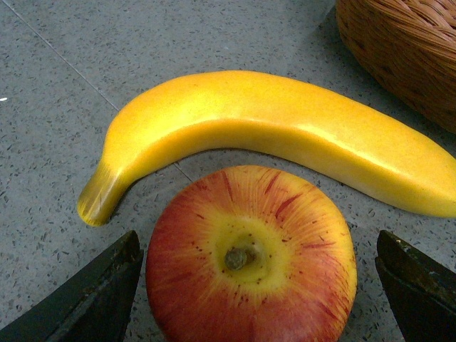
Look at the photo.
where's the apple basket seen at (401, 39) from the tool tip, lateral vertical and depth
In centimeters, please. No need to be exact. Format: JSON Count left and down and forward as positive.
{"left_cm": -8, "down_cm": -6, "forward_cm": 8}
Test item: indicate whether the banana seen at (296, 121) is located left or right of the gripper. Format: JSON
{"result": "right"}
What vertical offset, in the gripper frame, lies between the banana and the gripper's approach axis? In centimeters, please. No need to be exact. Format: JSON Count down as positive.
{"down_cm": -2}
